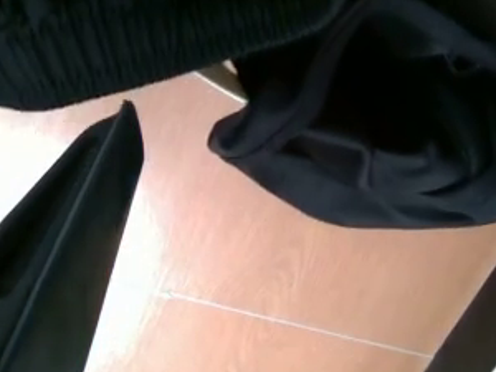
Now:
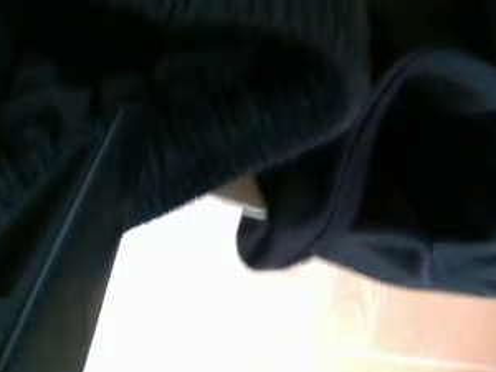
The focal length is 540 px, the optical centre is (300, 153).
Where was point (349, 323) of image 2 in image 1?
[276, 288]
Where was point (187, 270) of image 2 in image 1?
[131, 216]
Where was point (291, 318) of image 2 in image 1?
[223, 276]
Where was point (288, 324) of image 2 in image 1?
[219, 282]
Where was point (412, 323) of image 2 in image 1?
[334, 295]
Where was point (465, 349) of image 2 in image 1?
[378, 327]
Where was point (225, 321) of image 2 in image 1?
[160, 272]
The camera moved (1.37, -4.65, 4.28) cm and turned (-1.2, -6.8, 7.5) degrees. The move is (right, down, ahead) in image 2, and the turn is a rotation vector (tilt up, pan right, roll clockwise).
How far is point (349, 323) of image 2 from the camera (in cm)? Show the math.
Match in image 1: (276, 288)
Lens distortion: small
With the camera's turn undone = (276, 288) rotated by (1.2, 6.8, -7.5) degrees = (357, 274)
Shift in y = 274 - 323 = -49 px
Pixels from centre = 274 - 153 = 121 px
Depth = (focal length * move down - pixels from centre * move ahead) / shift = (540 * (-4.65) - 121 * 4.28) / (-49) = (-2511 - 517.88) / (-49) = -3028.88 / (-49) = 61.8 cm
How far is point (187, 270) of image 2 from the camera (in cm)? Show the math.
Match in image 1: (131, 216)
Lens distortion: small
With the camera's turn undone = (131, 216) rotated by (1.2, 6.8, -7.5) degrees = (208, 220)
Shift in y = 220 - 270 = -50 px
Pixels from centre = 220 - 153 = 67 px
Depth = (focal length * move down - pixels from centre * move ahead) / shift = (540 * (-4.65) - 67 * 4.28) / (-50) = (-2511 - 286.76) / (-50) = -2797.76 / (-50) = 56.0 cm
